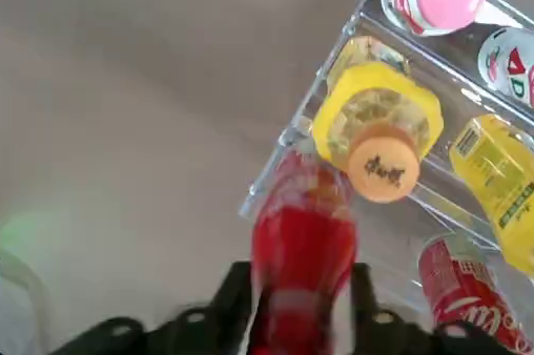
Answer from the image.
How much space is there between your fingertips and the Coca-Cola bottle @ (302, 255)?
1.9 centimetres
